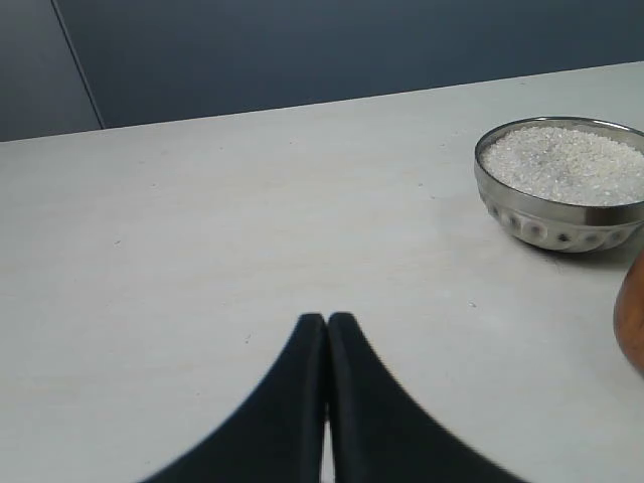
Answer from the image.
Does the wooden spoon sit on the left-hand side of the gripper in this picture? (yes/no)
No
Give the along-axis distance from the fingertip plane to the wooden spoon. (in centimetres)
13.7 cm or so.
